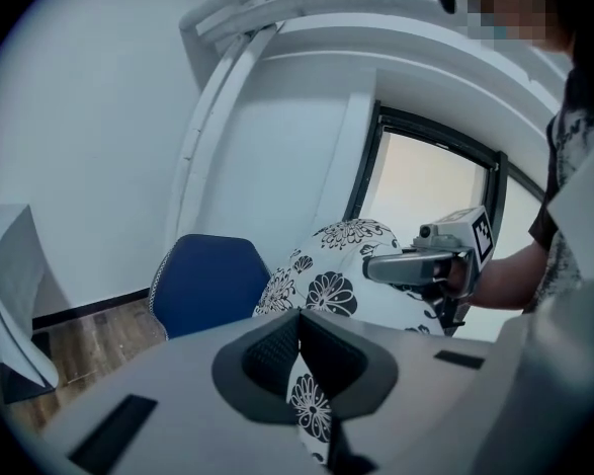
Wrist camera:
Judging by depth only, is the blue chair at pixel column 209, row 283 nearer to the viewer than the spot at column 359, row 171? yes
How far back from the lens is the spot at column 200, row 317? Roughly 45.5 centimeters from the viewpoint.
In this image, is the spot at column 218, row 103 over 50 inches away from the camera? no
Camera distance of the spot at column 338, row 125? Its depth is about 57.9 centimeters.
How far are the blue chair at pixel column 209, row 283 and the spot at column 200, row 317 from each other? 13.6 centimeters
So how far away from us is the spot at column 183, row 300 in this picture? The spot at column 183, row 300 sits about 40.9 centimeters away.
